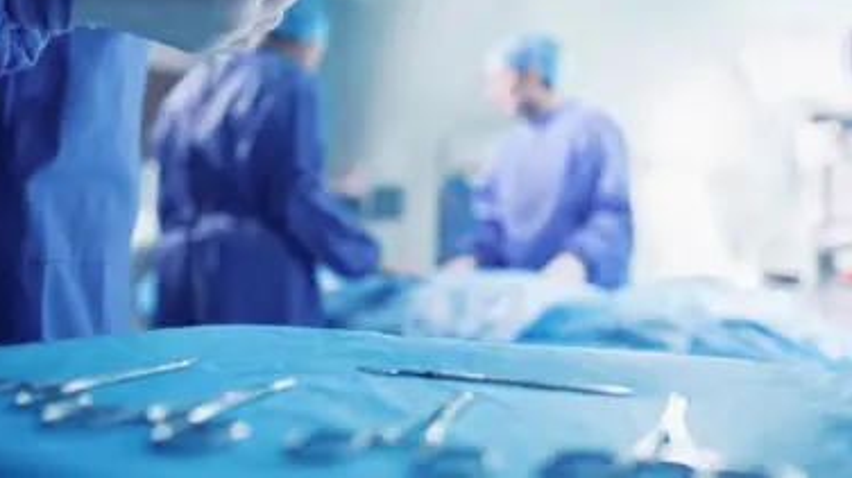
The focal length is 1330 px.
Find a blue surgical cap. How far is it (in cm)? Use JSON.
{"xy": [533, 55], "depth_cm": 433.7}
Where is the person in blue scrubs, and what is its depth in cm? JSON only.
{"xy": [252, 189], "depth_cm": 348.7}
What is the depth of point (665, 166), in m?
5.21
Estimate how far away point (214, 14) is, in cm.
188.9
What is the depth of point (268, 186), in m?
3.48
